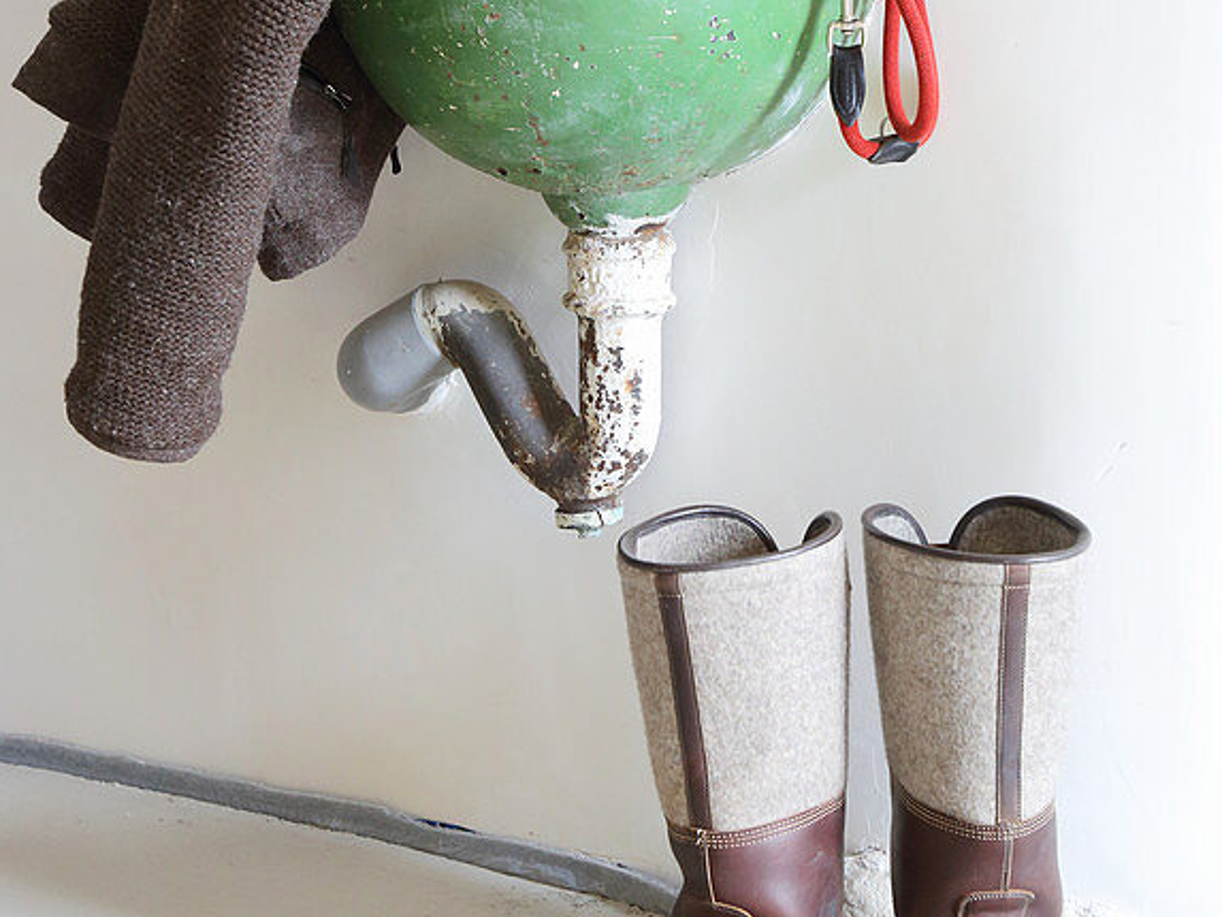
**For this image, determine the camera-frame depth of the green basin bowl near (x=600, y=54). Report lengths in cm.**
127.4 cm or so.

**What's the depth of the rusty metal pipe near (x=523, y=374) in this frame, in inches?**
Somewhere near 58.6 in.

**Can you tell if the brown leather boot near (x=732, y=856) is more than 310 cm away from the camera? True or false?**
False

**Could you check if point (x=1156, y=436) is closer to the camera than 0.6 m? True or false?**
False

